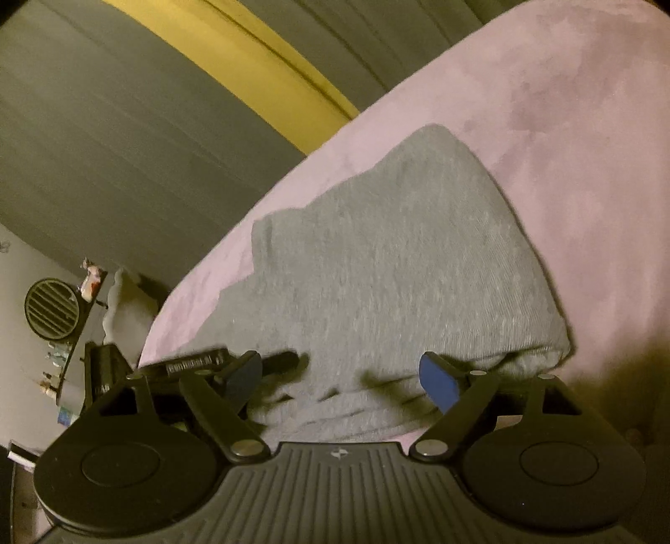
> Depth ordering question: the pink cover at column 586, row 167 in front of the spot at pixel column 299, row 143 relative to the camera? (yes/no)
yes
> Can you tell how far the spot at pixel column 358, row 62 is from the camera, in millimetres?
892 mm
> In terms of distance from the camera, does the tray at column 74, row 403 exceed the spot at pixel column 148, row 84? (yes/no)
not in view
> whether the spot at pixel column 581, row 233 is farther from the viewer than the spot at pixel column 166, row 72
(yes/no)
no
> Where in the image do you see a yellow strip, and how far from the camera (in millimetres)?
column 251, row 55, 833 mm
